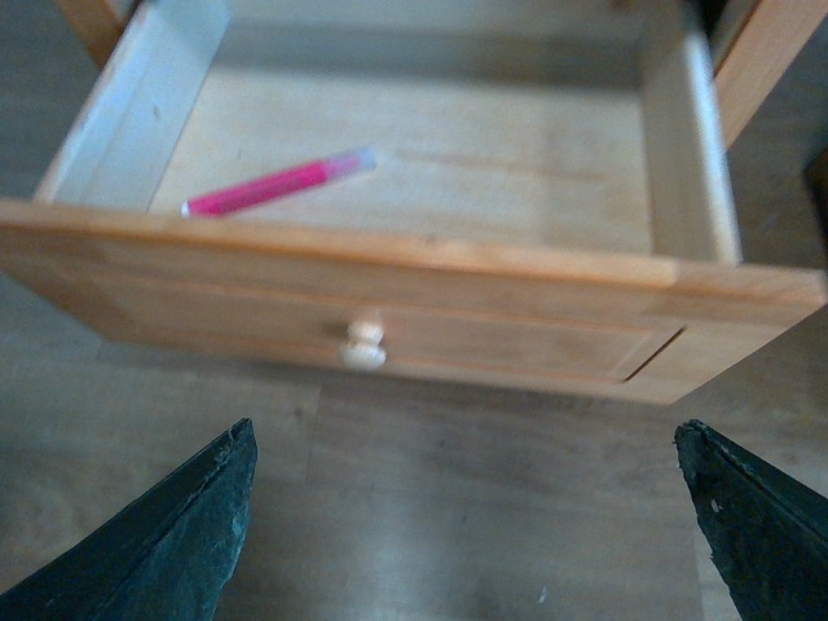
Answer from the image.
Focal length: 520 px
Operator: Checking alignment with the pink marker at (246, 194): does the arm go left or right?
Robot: left
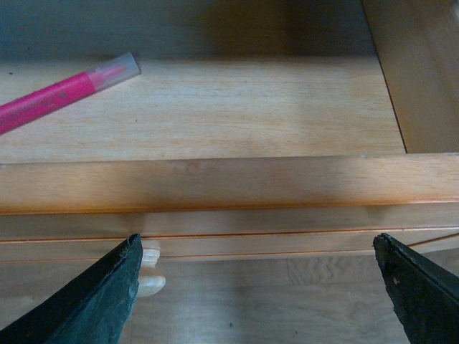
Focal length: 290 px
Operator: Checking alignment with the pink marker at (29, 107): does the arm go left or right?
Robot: left
